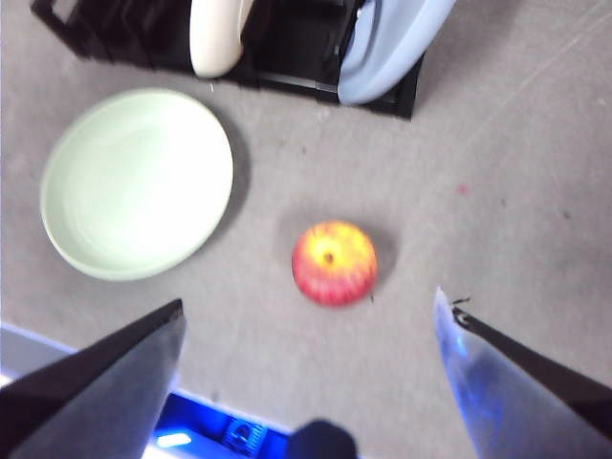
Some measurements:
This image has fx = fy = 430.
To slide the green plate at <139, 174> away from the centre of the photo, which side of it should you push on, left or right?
right

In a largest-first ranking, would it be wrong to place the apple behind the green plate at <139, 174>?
no

